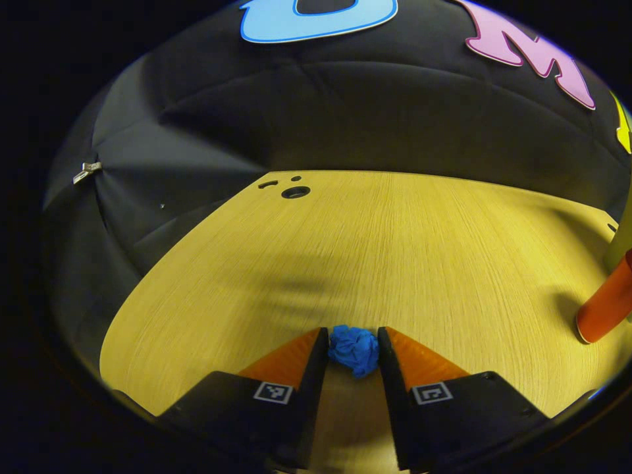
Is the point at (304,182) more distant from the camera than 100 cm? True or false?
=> False.
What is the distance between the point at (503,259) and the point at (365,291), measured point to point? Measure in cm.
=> 17 cm.
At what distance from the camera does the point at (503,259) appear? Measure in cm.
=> 17 cm.
